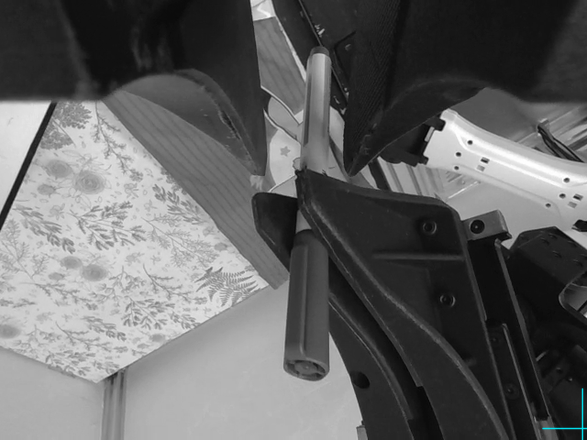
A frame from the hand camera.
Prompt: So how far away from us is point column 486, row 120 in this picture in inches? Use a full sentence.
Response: The camera depth at point column 486, row 120 is 26.2 inches.

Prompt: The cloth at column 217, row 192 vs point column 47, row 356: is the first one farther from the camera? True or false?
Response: false

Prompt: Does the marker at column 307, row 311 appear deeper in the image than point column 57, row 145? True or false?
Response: false

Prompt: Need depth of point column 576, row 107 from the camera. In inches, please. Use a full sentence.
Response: Seen from the camera, point column 576, row 107 lies at a depth of 27.7 inches.

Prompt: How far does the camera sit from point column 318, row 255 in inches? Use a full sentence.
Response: The estimated depth of point column 318, row 255 from the camera is 4.6 inches.

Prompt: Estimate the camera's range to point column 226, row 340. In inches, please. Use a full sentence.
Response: In camera coordinates, point column 226, row 340 has a depth of 32.8 inches.

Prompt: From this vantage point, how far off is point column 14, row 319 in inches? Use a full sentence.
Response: The camera's distance to point column 14, row 319 comes out to 26.8 inches.

